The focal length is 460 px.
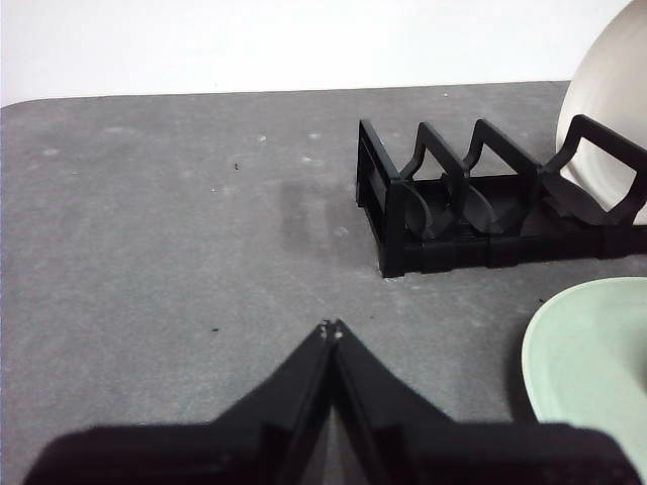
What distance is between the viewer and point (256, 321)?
0.968 ft

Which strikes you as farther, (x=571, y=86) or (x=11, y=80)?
(x=11, y=80)

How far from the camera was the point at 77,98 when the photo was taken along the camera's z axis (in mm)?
672

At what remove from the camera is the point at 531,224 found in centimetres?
38.1

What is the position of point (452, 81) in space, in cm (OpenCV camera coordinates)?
(19.7, -26.2, 74.7)

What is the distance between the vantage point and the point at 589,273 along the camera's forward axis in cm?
33.9

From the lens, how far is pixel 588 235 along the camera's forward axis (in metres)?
0.34

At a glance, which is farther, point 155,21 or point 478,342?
point 155,21

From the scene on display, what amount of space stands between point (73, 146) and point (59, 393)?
369 millimetres

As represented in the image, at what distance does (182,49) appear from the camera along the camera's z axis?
0.65 m

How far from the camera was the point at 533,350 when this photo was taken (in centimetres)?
24.8

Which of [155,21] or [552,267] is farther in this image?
[155,21]

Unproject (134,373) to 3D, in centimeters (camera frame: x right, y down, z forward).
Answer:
(-11.1, 7.4, 26.1)

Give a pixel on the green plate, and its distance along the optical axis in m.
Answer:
(587, 354), 0.267 m

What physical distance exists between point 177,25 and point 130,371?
0.54m

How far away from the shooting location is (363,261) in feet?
1.15

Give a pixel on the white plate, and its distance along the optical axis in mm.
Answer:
[611,87], 411 mm

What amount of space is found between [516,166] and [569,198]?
0.284ft
